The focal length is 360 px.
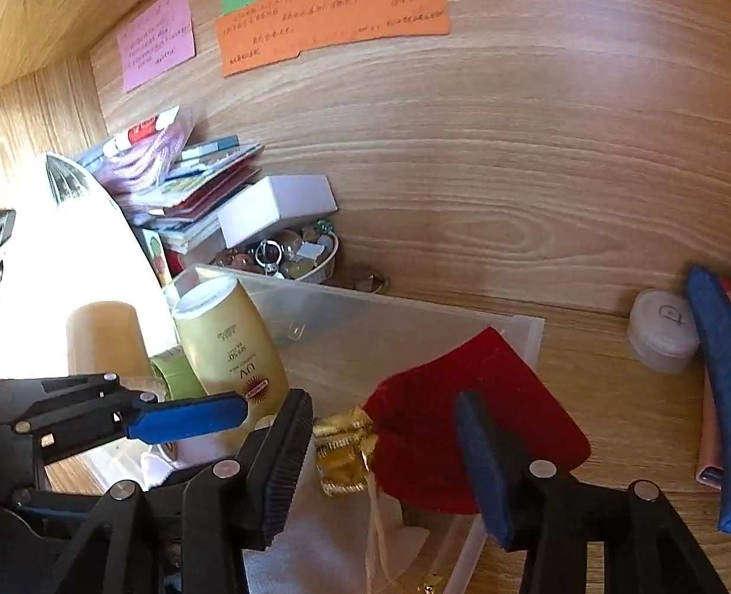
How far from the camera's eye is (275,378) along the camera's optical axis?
190 millimetres

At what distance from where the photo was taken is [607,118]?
167mm

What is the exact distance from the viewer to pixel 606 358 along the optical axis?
20.8 centimetres

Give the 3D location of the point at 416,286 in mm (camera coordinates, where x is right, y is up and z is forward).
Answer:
(43, 9, 304)

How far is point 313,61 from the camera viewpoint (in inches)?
8.90

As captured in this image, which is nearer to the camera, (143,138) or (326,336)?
(326,336)

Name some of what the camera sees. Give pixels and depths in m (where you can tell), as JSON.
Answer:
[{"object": "gold pouch", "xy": [344, 449], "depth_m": 0.116}, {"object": "red pouch", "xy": [446, 420]}, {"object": "clear plastic bin", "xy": [511, 331]}, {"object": "small round jar", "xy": [661, 329], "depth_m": 0.183}, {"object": "white box", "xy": [276, 208], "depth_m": 0.238}, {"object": "cream sunscreen bottle", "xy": [229, 355], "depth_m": 0.163}]

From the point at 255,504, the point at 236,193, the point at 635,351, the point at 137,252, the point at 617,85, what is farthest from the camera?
the point at 236,193

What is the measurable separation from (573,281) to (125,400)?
11.34 inches

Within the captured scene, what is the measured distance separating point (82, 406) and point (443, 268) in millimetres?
260

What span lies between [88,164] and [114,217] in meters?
0.126

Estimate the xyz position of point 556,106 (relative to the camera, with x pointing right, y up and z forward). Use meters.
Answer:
(0.116, 0.120, 0.179)

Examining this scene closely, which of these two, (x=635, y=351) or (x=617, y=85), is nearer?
(x=617, y=85)

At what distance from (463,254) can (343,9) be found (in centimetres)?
20.6

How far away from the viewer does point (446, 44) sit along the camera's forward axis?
0.607ft

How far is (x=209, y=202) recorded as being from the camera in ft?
0.843

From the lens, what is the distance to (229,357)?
163 mm

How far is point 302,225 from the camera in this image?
27.9 cm
